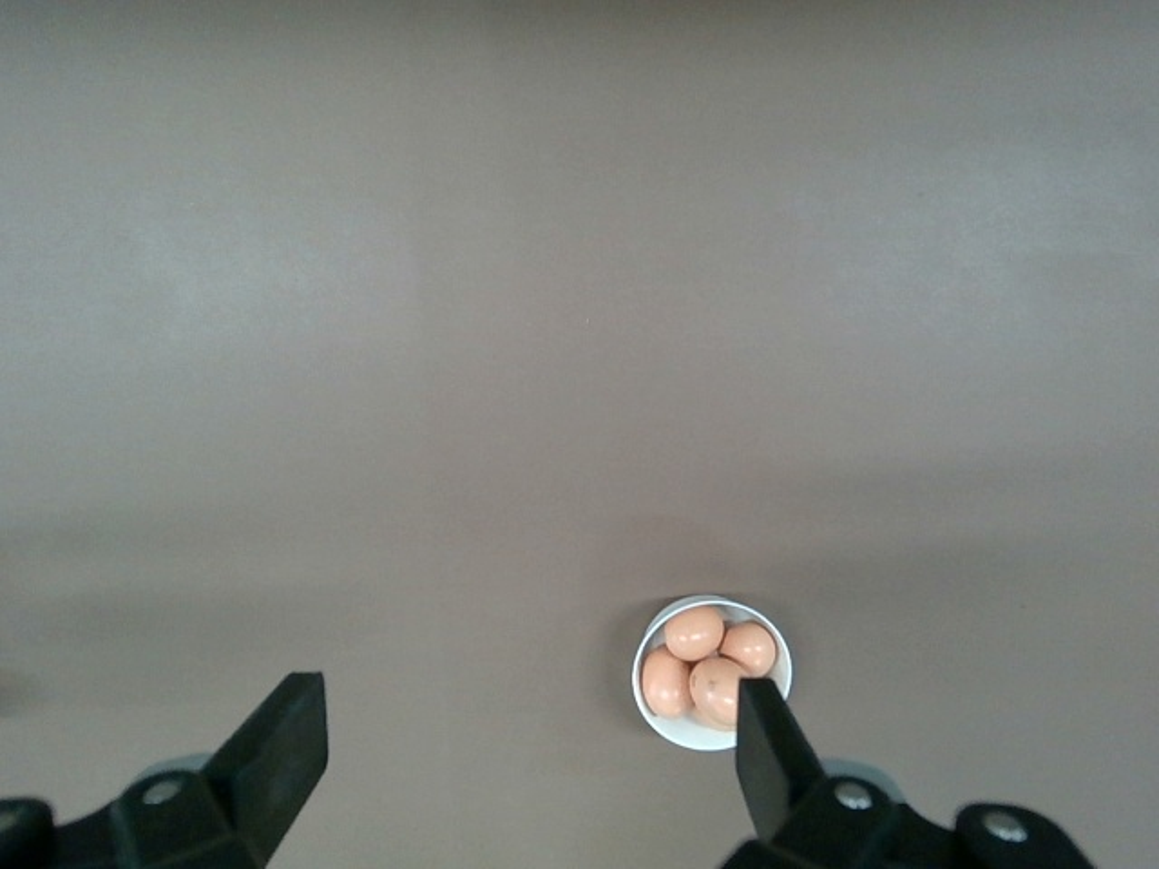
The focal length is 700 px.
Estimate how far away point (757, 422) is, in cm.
54.1
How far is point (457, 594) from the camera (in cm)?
55.5
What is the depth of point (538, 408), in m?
0.537
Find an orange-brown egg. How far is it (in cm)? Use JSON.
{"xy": [661, 674], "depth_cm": 51.7}
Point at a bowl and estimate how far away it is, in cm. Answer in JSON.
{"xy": [685, 732], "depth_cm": 52.2}
